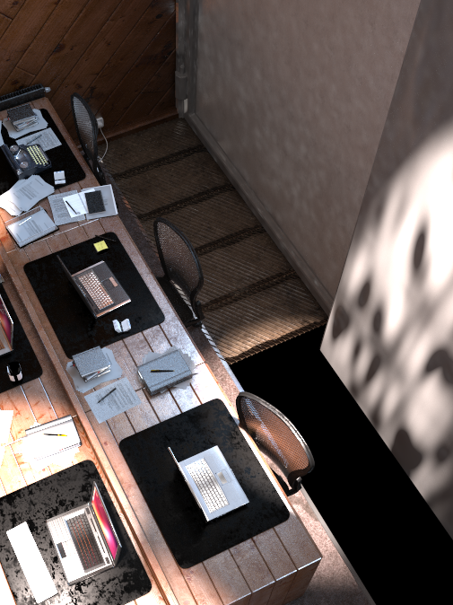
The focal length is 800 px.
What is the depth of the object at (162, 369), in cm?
490.2
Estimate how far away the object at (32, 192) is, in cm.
574.0
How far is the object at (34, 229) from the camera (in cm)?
555.7
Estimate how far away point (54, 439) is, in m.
4.620
